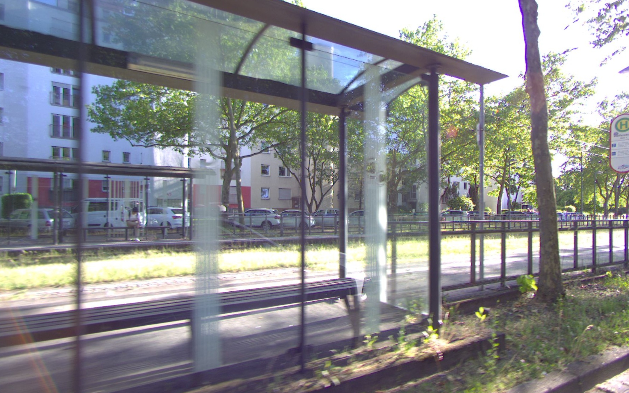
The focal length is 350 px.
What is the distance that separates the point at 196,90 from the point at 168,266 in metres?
6.54

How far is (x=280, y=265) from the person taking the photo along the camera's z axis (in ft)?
28.3

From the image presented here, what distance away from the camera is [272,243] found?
1246 cm

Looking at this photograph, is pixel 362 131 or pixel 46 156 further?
pixel 362 131

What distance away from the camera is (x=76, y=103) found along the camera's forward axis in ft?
5.90

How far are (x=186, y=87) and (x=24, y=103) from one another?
1464 inches

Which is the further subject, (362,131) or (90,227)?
(90,227)

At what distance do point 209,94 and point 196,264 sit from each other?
659 cm

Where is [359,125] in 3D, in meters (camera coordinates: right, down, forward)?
(0.35, -0.54, 2.77)

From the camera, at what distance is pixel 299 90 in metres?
2.38

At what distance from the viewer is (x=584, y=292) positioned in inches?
202

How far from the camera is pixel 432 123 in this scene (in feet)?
10.3

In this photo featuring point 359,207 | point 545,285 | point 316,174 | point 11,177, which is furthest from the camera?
point 316,174

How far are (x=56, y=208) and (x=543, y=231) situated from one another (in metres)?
5.37

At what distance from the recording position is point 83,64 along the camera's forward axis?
6.06ft

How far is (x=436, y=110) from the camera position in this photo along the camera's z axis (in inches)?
125

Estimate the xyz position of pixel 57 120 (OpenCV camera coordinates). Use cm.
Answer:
(-126, -36, 171)

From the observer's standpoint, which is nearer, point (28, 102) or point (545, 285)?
point (545, 285)

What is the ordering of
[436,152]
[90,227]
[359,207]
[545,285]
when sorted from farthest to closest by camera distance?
[90,227]
[545,285]
[436,152]
[359,207]

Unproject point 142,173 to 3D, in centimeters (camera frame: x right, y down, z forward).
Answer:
(-654, -85, 1322)

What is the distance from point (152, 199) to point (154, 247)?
23.5m

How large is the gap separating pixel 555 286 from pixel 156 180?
1285 inches

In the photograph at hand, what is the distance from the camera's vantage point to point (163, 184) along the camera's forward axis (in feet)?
106
